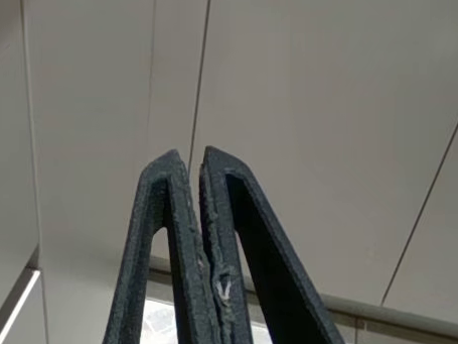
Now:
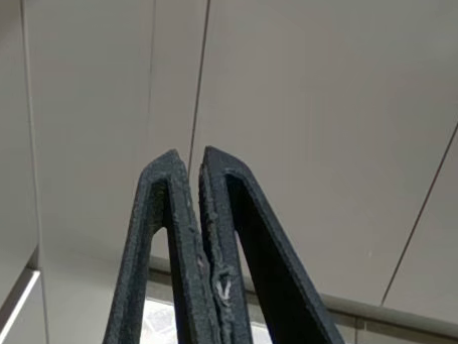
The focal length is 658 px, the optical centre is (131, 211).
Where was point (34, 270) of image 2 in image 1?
[34, 270]
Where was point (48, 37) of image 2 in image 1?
[48, 37]
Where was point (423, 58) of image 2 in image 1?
[423, 57]
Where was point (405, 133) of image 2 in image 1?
[405, 133]
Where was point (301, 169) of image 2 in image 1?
[301, 169]
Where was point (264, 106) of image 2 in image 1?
[264, 106]
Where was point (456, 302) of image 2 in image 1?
[456, 302]
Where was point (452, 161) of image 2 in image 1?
[452, 161]
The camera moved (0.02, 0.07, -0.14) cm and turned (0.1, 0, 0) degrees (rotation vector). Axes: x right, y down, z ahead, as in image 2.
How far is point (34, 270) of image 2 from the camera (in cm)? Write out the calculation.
Same point in image 1: (34, 270)
Lens distortion: small
With the camera's turn undone = (34, 270) rotated by (-0.1, 0, 0) degrees = (34, 271)
Disparity in y = 271 − 270 = 1 px, too small to triangulate
Estimated depth ≈ 56.4 cm
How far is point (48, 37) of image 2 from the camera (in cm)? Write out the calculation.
Same point in image 1: (48, 37)
Lens distortion: small
With the camera's turn undone = (48, 37) rotated by (-0.1, 0, 0) degrees = (48, 38)
Disparity in y = 38 − 37 = 1 px, too small to triangulate
Estimated depth ≈ 45.7 cm
